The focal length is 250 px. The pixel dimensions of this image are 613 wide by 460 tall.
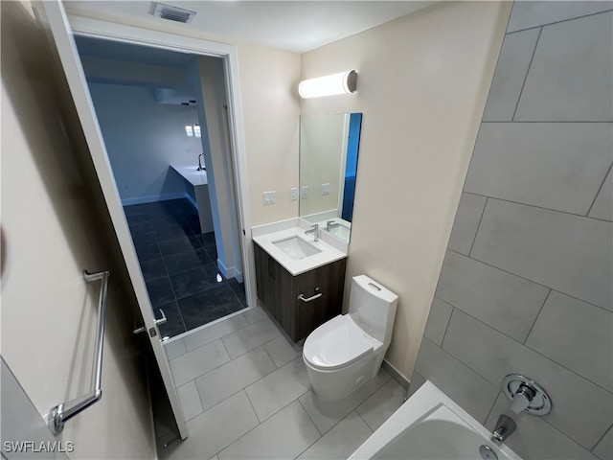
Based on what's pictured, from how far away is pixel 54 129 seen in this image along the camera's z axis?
981 millimetres

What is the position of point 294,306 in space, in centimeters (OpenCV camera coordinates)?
(-9, 58, 190)

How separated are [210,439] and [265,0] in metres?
2.37

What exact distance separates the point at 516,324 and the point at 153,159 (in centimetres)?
656

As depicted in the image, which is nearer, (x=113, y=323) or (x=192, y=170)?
(x=113, y=323)

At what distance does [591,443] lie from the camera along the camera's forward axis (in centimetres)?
92

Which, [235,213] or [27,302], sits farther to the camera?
[235,213]

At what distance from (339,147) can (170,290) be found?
7.72 ft

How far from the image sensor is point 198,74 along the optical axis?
2330mm

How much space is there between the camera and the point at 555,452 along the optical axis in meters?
1.02

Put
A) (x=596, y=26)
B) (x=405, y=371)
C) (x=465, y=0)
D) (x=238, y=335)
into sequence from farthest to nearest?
(x=238, y=335), (x=405, y=371), (x=465, y=0), (x=596, y=26)

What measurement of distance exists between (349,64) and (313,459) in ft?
7.85

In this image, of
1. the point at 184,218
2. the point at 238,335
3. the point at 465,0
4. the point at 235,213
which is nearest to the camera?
the point at 465,0

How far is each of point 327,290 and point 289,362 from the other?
64 cm

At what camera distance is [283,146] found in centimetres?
216

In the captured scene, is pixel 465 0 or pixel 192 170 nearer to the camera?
pixel 465 0

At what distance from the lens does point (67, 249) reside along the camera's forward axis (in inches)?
33.4

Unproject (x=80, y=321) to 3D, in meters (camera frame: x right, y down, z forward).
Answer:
(-0.75, 0.30, 0.83)

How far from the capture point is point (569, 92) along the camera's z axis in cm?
81

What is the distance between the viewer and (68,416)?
0.55 metres

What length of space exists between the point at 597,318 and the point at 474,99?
95 cm

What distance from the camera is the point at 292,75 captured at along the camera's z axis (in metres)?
2.01

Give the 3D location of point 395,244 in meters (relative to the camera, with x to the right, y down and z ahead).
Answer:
(0.58, 0.10, 1.63)
